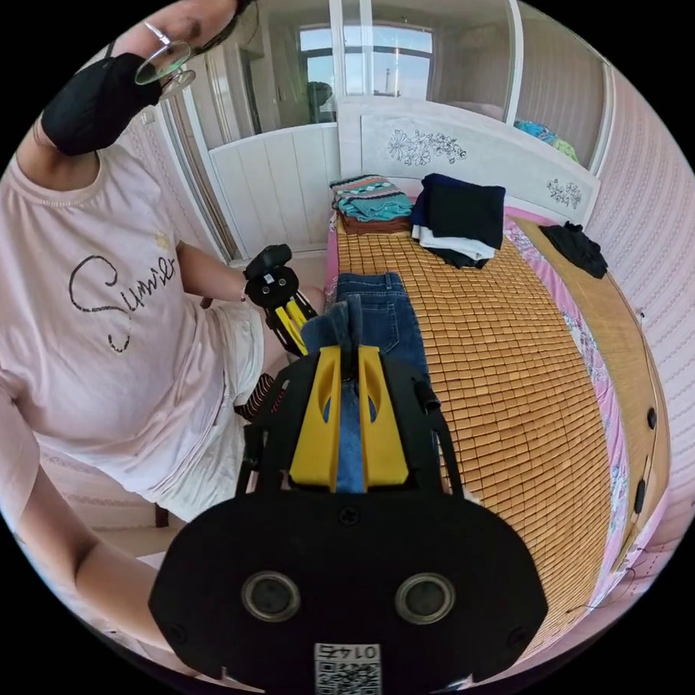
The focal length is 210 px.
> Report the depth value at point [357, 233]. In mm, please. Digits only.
786
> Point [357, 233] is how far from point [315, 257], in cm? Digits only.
84.7
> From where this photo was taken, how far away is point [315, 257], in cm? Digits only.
154.9
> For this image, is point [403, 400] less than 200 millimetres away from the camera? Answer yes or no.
Yes
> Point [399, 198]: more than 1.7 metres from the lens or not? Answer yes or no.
No
